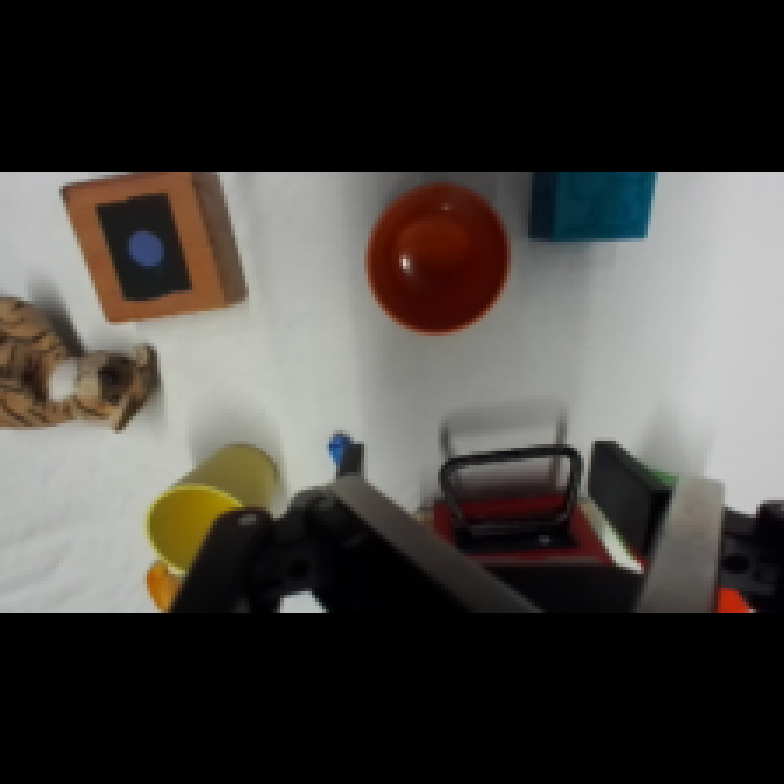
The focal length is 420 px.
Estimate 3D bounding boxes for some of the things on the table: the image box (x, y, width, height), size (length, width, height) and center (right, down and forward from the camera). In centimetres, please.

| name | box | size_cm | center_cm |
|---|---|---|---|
| orange bowl | [368, 186, 143, 150] | [7.7, 7.6, 6.9] | [2.7, -8.2, 26.6] |

